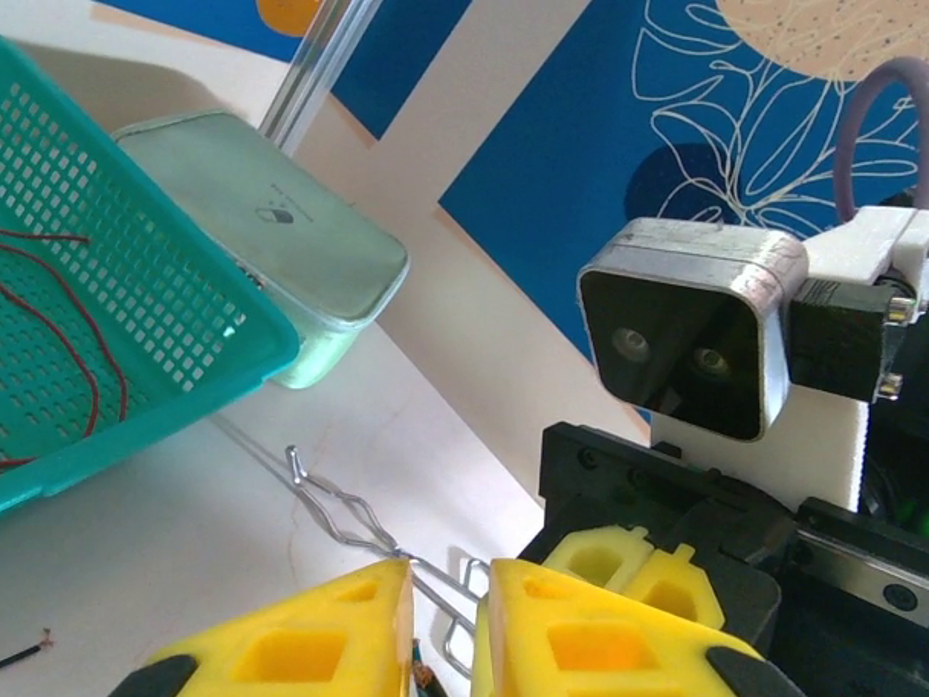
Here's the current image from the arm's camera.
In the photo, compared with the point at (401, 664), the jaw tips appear higher.
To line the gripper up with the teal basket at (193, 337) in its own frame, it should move 182 mm left and 96 mm down.
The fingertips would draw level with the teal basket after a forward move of 326 mm.
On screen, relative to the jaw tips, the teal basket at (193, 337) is higher.
